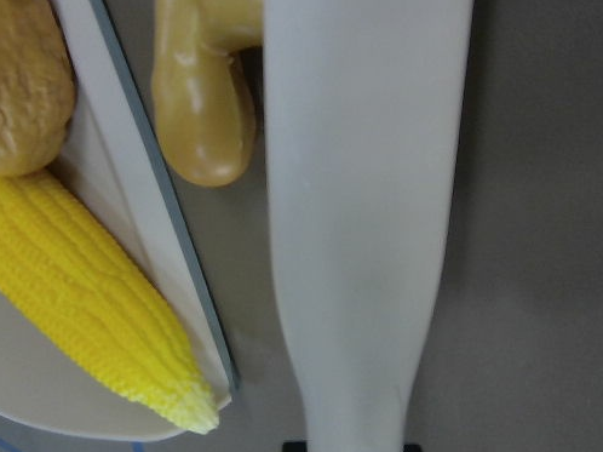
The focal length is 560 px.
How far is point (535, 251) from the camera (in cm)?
16.3
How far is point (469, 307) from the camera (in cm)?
18.1
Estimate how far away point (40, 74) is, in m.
0.218
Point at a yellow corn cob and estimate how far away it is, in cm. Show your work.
Position in the image: (27, 233)
Opposite edges: (35, 324), (117, 242)
Size in the image = sqrt((117 - 35)^2 + (324 - 242)^2) = 116 px
Real size ≈ 5.3 cm
Depth = focal length * real size / size in the image = 560 * 5.3 / 116 = 25.6 cm
